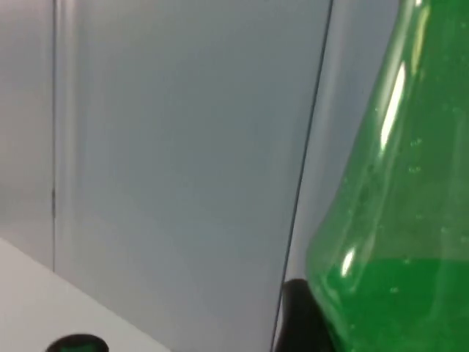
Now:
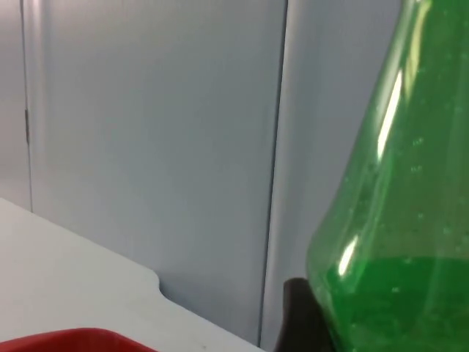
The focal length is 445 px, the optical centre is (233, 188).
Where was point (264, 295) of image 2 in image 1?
out of view
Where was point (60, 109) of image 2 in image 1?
[91, 204]
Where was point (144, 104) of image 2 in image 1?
[172, 229]
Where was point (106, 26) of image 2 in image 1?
[142, 158]
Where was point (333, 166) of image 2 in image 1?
hidden
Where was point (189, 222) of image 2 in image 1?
[205, 328]
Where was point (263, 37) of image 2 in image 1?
[278, 220]
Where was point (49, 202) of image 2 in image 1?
[73, 271]
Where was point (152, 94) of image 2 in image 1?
[180, 224]
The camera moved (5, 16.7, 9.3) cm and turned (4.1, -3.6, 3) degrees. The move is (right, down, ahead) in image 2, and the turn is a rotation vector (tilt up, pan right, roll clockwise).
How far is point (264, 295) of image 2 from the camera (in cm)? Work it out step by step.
In image 1: out of view, so can't triangulate
Depth ≈ 36.1 cm
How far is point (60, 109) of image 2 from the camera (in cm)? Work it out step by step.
In image 1: (91, 204)
Lens distortion: small
With the camera's turn undone = (91, 204) rotated by (-4.1, 3.6, -3) degrees = (122, 242)
Shift in y = 242 - 109 = 133 px
Pixels from centre = 242 - 188 = 54 px
Depth = (focal length × move down - pixels from centre × move ahead) / shift = (445 × 16.7 - 54 × 9.3) / 133 = (7431.5 - 502.2) / 133 = 6929.3 / 133 = 52.1 cm
